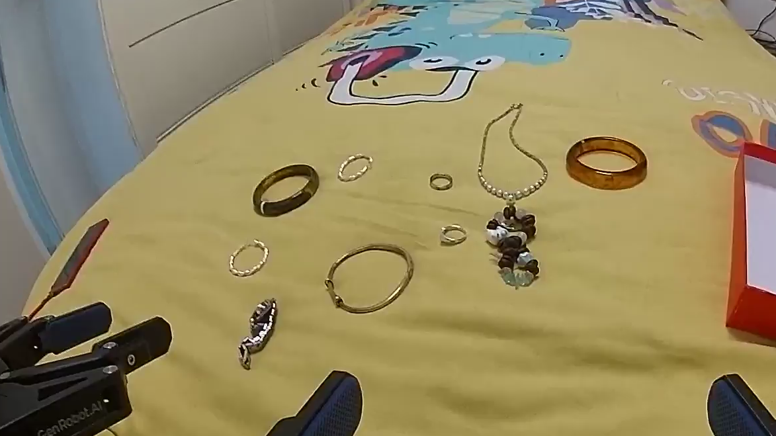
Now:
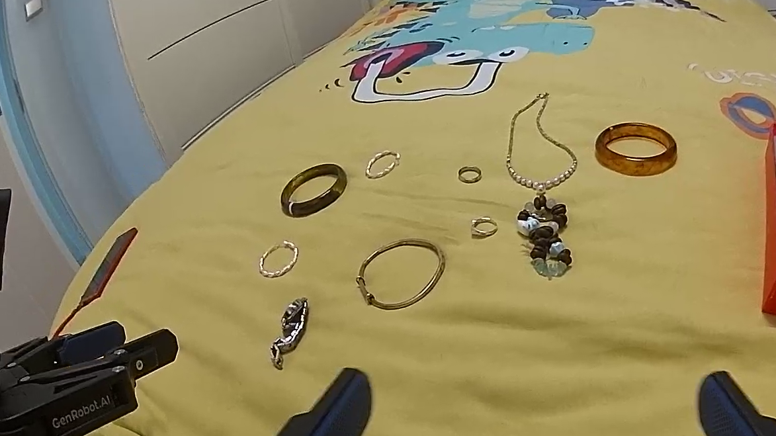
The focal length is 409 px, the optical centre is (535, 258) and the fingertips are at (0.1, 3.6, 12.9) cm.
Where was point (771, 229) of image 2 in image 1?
[737, 245]
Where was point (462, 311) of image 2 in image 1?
[431, 318]
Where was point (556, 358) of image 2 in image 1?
[525, 366]
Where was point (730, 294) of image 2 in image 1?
[695, 308]
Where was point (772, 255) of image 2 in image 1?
[737, 271]
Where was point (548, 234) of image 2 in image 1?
[516, 244]
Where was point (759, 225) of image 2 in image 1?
[726, 241]
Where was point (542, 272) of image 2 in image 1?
[509, 282]
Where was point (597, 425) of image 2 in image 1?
[565, 432]
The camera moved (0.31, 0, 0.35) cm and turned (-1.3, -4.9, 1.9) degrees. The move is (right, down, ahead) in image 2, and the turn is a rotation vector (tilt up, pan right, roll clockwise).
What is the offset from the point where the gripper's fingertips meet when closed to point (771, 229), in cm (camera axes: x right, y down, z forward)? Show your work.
Match in image 1: (737, 245)
Lens distortion: too large to triangulate
Estimated depth ≈ 25.5 cm
Right of the camera ≈ 16.8 cm
Down from the camera ≈ -2.1 cm
From the fingertips = (right, down, depth) - fingertips = (16.8, -2.1, 25.5) - (0.1, 3.6, 12.9) = (16.7, -5.7, 12.6) cm
Would closing now pinch that exact spot? no
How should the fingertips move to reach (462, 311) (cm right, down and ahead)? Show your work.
Match in image 1: (431, 318)
Lens distortion: small
With the camera's turn undone = (431, 318) rotated by (1.3, 4.9, -1.9) degrees = (470, 310)
Parallax in x = 470 - 462 = 8 px, too small to triangulate
Estimated depth ≈ 25.3 cm
Right of the camera = (x - centre x) · depth / focal length = (462 - 535) · 25.3 / 409 = -4.5 cm
Down from the camera = (y - centre y) · depth / focal length = (311 - 258) · 25.3 / 409 = 3.3 cm
From the fingertips = (right, down, depth) - fingertips = (-4.5, 3.3, 25.3) - (0.1, 3.6, 12.9) = (-4.6, -0.3, 12.4) cm
Would closing now pinch that exact spot? no
